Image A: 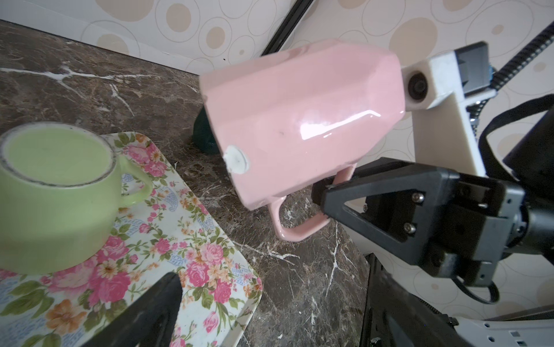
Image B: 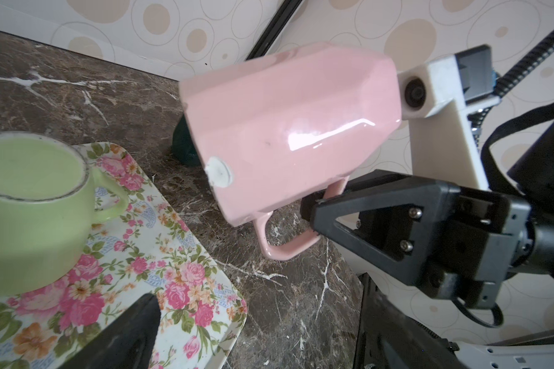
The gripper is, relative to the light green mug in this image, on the right.
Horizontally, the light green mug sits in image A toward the left.
